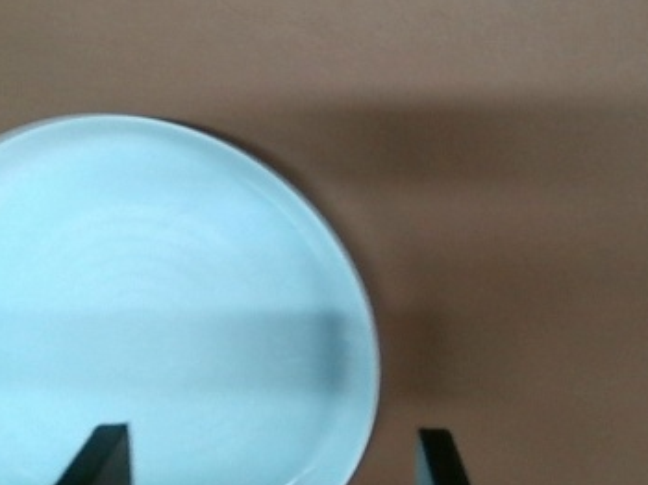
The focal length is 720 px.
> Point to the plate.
<134, 341>
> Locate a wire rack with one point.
I can't answer that: there isn't a wire rack in the photo.
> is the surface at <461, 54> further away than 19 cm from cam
Yes.
